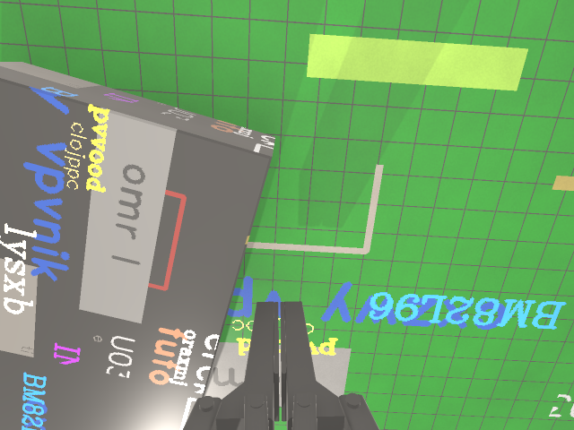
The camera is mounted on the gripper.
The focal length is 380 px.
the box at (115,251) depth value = 0.142 metres
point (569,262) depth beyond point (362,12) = 0.042 metres
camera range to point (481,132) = 0.164 metres
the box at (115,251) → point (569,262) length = 0.212 metres
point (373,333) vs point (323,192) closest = point (323,192)
